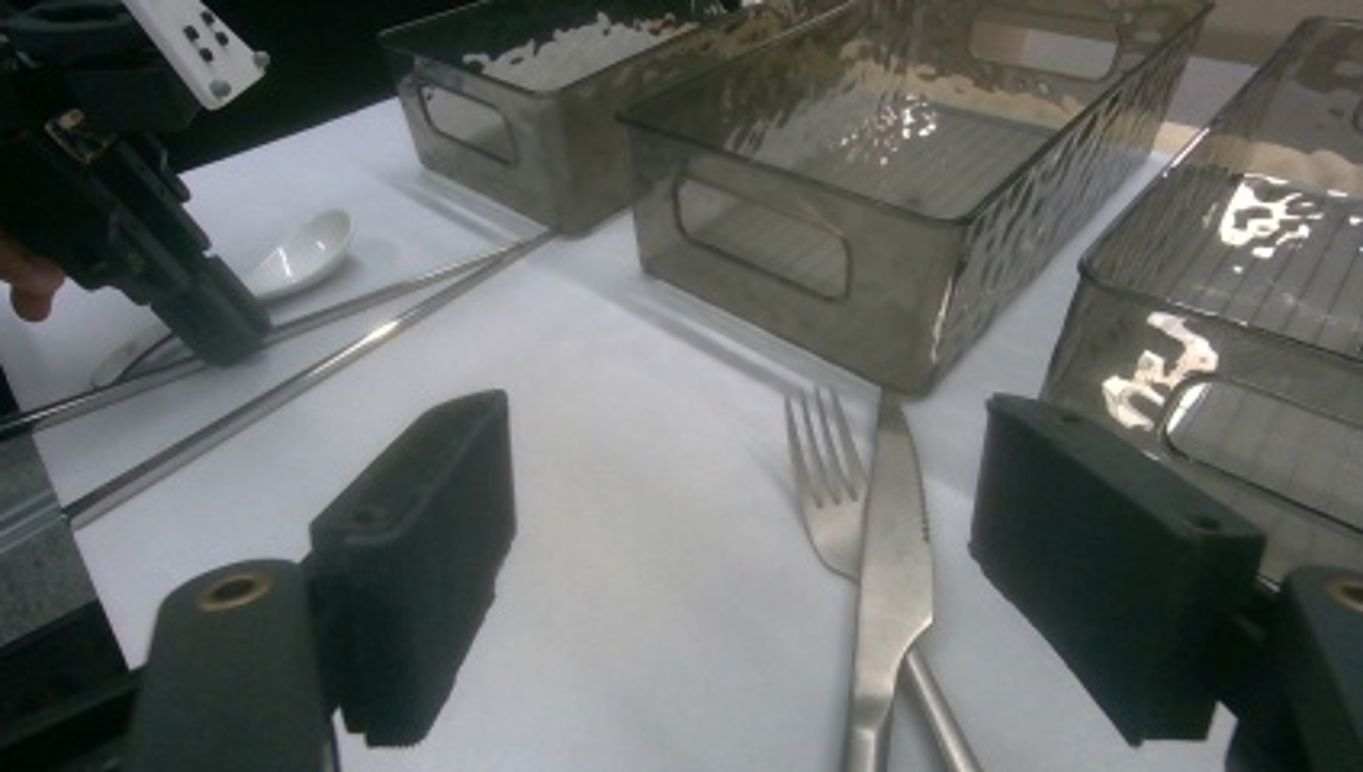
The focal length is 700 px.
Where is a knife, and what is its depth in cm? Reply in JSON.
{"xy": [895, 548], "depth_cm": 21.0}
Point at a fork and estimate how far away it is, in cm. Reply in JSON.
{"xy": [824, 461], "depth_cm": 24.6}
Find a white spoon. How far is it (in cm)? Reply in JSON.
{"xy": [300, 265], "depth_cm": 36.1}
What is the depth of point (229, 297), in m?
0.30
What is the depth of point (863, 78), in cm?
41.4
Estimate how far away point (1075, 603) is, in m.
0.08
